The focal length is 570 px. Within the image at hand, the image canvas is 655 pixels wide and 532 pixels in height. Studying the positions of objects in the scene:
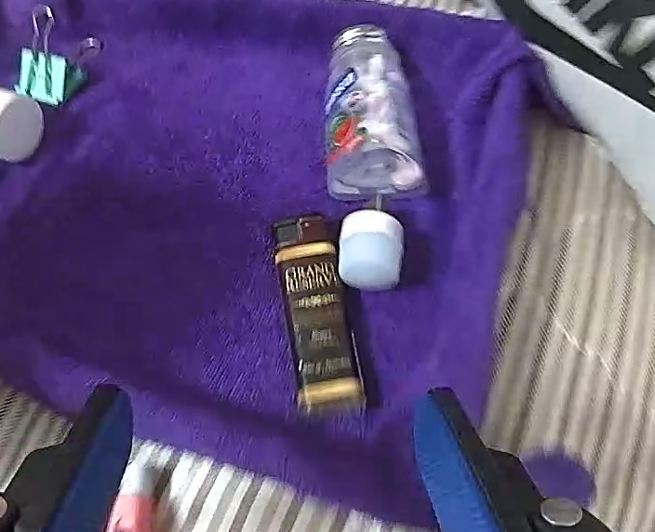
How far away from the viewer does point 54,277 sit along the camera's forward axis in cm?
23.1

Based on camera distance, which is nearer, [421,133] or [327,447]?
[327,447]

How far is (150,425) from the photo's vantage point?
0.576ft

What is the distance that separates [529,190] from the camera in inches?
9.40

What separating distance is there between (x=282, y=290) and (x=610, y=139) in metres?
0.148

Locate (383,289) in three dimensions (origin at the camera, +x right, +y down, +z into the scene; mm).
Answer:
(21, 9, 215)

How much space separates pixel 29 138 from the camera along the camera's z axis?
26.3cm

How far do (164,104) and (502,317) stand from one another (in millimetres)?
192

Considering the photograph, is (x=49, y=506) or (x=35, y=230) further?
(x=35, y=230)

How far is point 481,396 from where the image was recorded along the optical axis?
165 millimetres

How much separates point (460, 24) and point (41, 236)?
218mm

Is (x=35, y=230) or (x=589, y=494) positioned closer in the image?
(x=589, y=494)

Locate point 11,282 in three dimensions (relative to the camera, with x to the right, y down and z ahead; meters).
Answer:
(-0.143, 0.008, 0.232)

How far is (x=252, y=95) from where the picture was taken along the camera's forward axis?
0.894 feet

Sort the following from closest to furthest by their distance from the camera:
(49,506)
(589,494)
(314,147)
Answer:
1. (49,506)
2. (589,494)
3. (314,147)

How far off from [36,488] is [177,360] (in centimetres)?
13.7

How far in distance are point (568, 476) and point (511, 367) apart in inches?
2.31

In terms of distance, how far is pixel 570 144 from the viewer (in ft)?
0.820

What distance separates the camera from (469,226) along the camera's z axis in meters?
0.203

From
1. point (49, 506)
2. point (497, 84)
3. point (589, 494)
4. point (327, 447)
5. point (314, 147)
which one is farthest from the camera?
point (314, 147)

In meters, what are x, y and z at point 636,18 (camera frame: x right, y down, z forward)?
(0.116, -0.089, 0.174)

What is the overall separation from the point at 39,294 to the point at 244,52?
16.1 cm

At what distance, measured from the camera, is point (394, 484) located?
15.9 centimetres
